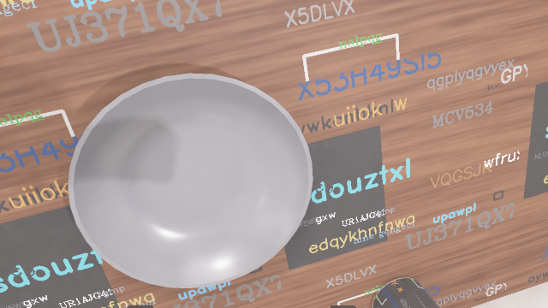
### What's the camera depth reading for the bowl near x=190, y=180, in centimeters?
29.1 centimetres

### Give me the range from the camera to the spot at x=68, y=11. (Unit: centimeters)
23.6 centimetres

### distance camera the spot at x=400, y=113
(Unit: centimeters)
31.4 centimetres

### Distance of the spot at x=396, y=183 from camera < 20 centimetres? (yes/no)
no

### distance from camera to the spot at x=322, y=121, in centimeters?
30.1 centimetres

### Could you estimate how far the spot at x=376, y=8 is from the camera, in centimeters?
27.8 centimetres

